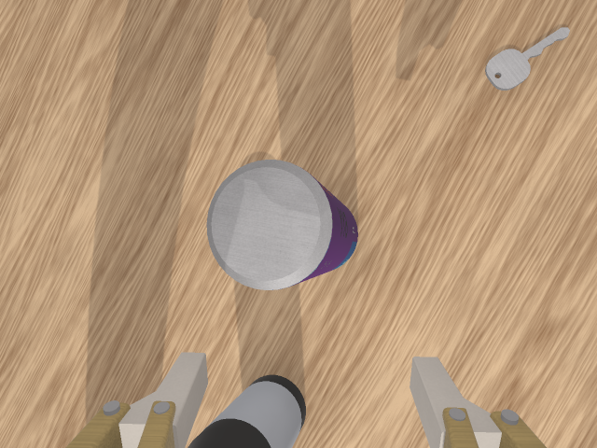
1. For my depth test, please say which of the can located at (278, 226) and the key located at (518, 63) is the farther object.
the key
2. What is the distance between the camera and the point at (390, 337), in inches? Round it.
11 in
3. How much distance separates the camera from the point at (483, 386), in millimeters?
260 mm
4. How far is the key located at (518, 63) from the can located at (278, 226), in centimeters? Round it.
21 cm
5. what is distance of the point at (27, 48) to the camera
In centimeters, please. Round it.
36 cm
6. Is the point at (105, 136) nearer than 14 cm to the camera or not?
no
